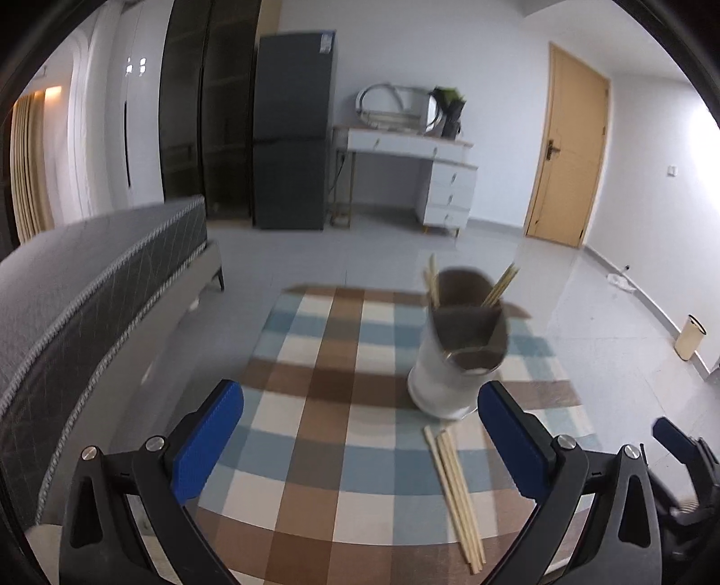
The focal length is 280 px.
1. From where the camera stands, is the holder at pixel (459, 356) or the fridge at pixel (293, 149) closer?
The holder is the nearer one.
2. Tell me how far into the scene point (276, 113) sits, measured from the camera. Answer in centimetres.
The depth is 131.7 centimetres.
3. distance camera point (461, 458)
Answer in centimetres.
About 29.7 centimetres.
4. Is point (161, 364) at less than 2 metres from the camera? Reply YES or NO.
YES
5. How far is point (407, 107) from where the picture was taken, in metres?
Maybe 1.694 metres.
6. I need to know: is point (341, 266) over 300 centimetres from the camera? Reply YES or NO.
NO
